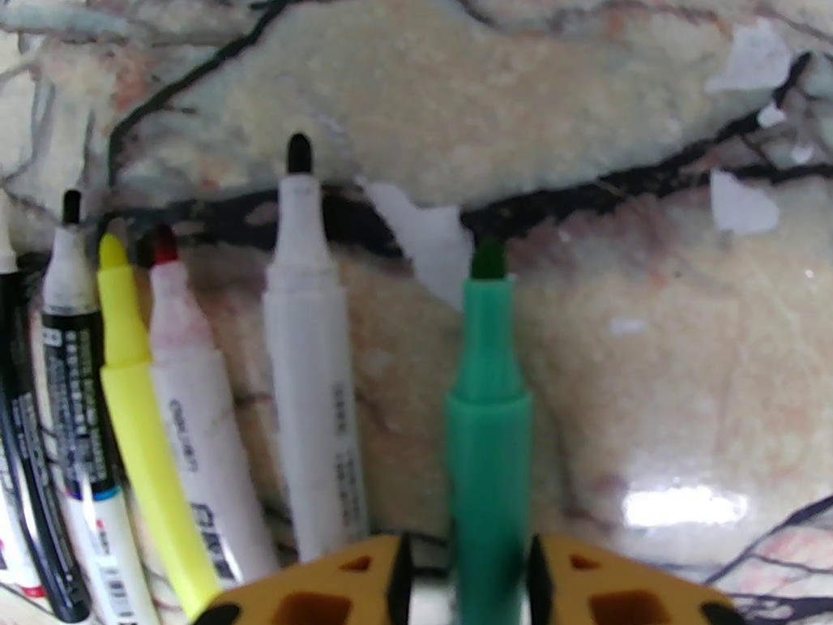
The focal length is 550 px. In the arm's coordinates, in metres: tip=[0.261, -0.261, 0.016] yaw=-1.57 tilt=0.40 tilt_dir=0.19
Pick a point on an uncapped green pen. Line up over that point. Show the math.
Uncapped green pen: at (486, 416)
Where the gripper would land: (444, 537)
Gap right in the image ≈ 0.007 m
Gap up in the image ≈ 0.026 m
Image right, in the arm's axes = (cos(yaw), sin(yaw)) = (cos(-1.57), sin(-1.57)) = (0.001, -1.000)
Image up, in the arm's axes = (-sin(yaw), cos(yaw)) = (1.000, 0.001)
Move = gap right × image right + gap up × image up = 0.007 × (0.001, -1.000) + 0.026 × (1.000, 0.001) = (0.026, -0.007) m
Goal = tip + move = (0.261, -0.261) + (0.026, -0.007) = (0.287, -0.268) m
Length of the move = √(0.026² + (-0.007)²) = 0.027 m
Lined up already (within 0.02 m)? 0.027 ≥ 0.02, so no
